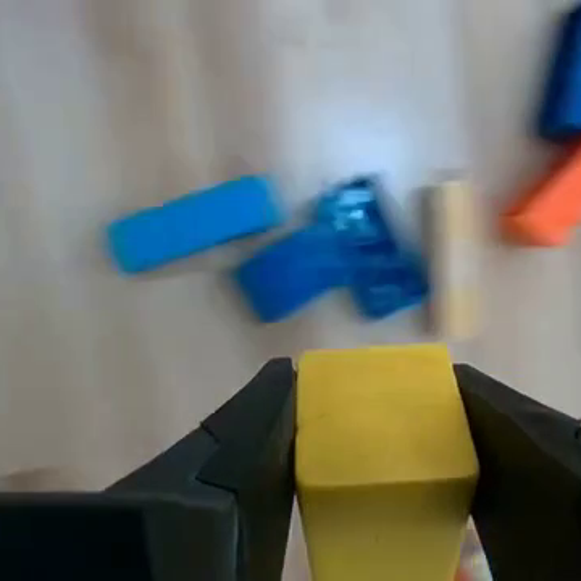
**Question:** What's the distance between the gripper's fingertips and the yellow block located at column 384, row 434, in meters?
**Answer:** 0.022 m

